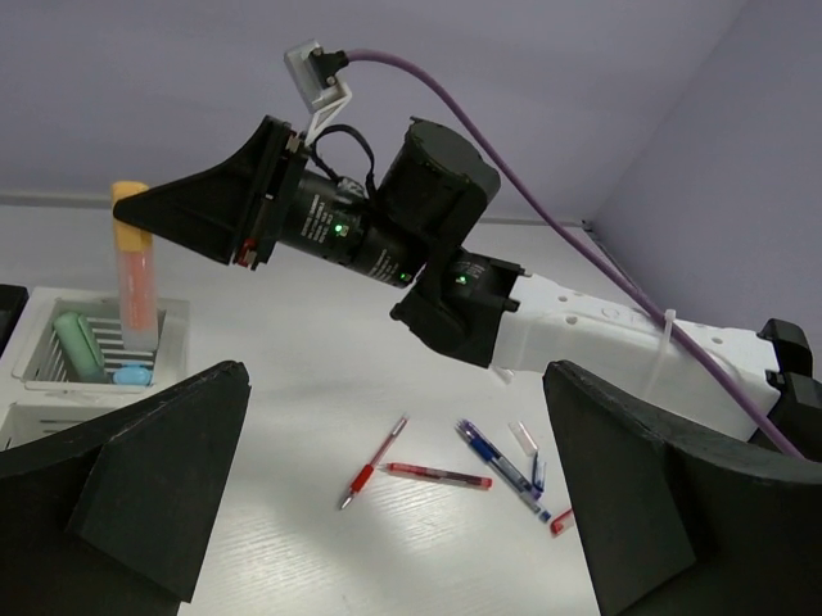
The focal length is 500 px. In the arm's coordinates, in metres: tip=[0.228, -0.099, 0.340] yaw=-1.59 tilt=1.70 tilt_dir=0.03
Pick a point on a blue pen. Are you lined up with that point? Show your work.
Blue pen: at (495, 454)
Going straight down, the gripper lands: below the picture
Gap right in the picture ~ 0.209 m
Gap up in the picture ~ 0.201 m
Picture right, in the arm's axes = (cos(yaw), sin(yaw)) = (cos(-1.59), sin(-1.59)) = (-0.019, -1.000)
Picture up, in the arm's axes = (-sin(yaw), cos(yaw)) = (1.000, -0.019)
Move = gap right * picture right + gap up * picture up = 0.209 * (-0.019, -1.000) + 0.201 * (1.000, -0.019) = (0.197, -0.213) m
Target = tip + move = (0.228, -0.099) + (0.197, -0.213) = (0.425, -0.312) m
Distance to move = sqrt(0.197**2 + (-0.213)**2) = 0.290 m
Lined up (within 0.02 m)? 0.290 >= 0.02, so no
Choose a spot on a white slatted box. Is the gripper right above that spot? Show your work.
White slatted box: at (39, 312)
Going straight down, the gripper lands: below the picture
Gap right in the picture ~ -0.207 m
Gap up in the picture ~ 0.161 m
Picture right, in the arm's axes = (cos(yaw), sin(yaw)) = (cos(-1.59), sin(-1.59)) = (-0.019, -1.000)
Picture up, in the arm's axes = (-sin(yaw), cos(yaw)) = (1.000, -0.019)
Move = gap right * picture right + gap up * picture up = -0.207 * (-0.019, -1.000) + 0.161 * (1.000, -0.019) = (0.165, 0.204) m
Target = tip + move = (0.228, -0.099) + (0.165, 0.204) = (0.393, 0.105) m
Distance to move = sqrt(0.165**2 + 0.204**2) = 0.262 m
Lined up (within 0.02 m)? 0.262 >= 0.02, so no
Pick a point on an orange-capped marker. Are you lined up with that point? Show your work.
Orange-capped marker: at (132, 275)
Going straight down, the gripper lands: below the picture
Gap right in the picture ~ -0.144 m
Gap up in the picture ~ 0.165 m
Picture right, in the arm's axes = (cos(yaw), sin(yaw)) = (cos(-1.59), sin(-1.59)) = (-0.019, -1.000)
Picture up, in the arm's axes = (-sin(yaw), cos(yaw)) = (1.000, -0.019)
Move = gap right * picture right + gap up * picture up = -0.144 * (-0.019, -1.000) + 0.165 * (1.000, -0.019) = (0.168, 0.141) m
Target = tip + move = (0.228, -0.099) + (0.168, 0.141) = (0.396, 0.042) m
Distance to move = sqrt(0.168**2 + 0.141**2) = 0.219 m
Lined up (within 0.02 m)? 0.219 >= 0.02, so no
